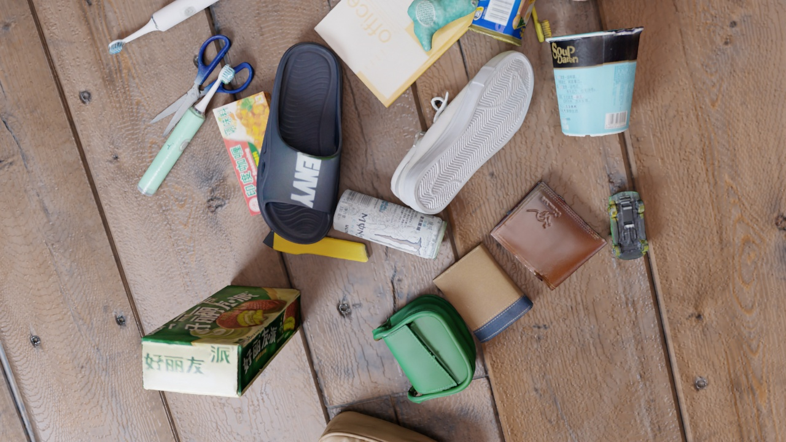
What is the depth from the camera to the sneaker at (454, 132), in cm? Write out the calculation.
Edge pixels: (527, 59), (396, 196)
True size across the line of sight ≈ 24.6 cm
Size in the image = sqrt((527 - 396)^2 + (196 - 59)^2) = 190 px
Focal length ≈ 560 px
Depth = focal length * true size / size in the image = 560 * 24.6 / 190 = 72.5 cm
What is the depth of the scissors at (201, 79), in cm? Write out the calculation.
Edge pixels: (163, 135), (250, 66)
True size across the line of sight ≈ 15.5 cm
Size in the image = sqrt((250 - 163)^2 + (135 - 66)^2) = 111 px
Depth = focal length * true size / size in the image = 560 * 15.5 / 111 = 78.2 cm
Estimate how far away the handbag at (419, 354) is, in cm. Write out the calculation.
Edge pixels: (405, 305), (456, 393)
True size across the line of sight ≈ 14.1 cm
Size in the image = sqrt((456 - 405)^2 + (393 - 305)^2) = 102 px
Depth = focal length * true size / size in the image = 560 * 14.1 / 102 = 77.4 cm
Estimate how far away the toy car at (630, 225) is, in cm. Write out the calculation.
Edge pixels: (624, 191), (631, 260)
True size across the line of sight ≈ 9.0 cm
Size in the image = sqrt((631 - 624)^2 + (260 - 191)^2) = 69 px
Depth = focal length * true size / size in the image = 560 * 9.0 / 69 = 73.0 cm
